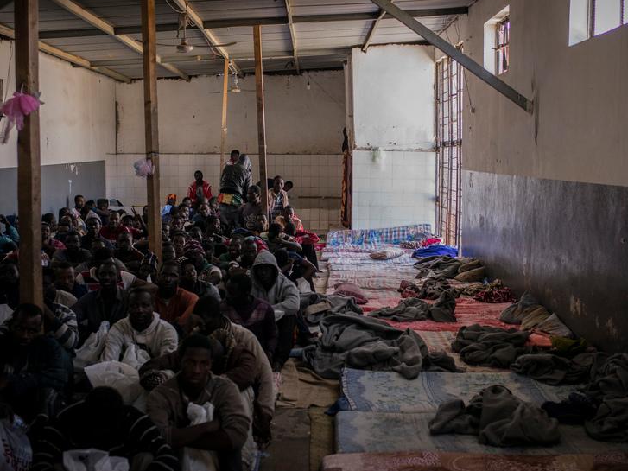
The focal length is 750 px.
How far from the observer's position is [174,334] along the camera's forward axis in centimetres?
502

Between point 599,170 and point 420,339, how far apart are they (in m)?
2.16

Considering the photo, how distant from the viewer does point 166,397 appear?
12.9ft

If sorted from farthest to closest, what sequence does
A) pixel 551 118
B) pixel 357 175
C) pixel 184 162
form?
1. pixel 184 162
2. pixel 357 175
3. pixel 551 118

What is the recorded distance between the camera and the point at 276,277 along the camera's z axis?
675cm

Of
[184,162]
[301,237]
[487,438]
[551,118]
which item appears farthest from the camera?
[184,162]

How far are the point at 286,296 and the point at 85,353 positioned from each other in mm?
2093

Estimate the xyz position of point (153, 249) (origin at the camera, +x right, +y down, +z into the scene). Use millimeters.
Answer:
(-1756, 150, 8243)

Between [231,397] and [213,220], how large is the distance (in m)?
6.94

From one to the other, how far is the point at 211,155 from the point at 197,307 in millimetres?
14760

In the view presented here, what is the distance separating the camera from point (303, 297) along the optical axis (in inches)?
317

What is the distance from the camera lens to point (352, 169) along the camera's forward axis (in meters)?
15.1

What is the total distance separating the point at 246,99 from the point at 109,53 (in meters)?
5.40

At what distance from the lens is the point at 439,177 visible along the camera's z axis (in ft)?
47.8

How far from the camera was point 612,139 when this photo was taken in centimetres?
603

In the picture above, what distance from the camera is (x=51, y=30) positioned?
1159cm

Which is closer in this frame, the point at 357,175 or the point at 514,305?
the point at 514,305

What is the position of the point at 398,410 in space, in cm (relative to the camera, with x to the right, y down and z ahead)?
(61, 127, 544)

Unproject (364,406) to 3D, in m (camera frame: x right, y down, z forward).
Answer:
(0.37, 1.26, 5.53)

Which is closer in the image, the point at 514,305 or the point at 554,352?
the point at 554,352

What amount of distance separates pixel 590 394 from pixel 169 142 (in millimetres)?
15635

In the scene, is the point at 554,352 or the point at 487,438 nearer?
the point at 487,438

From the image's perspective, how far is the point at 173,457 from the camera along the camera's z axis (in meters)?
3.57
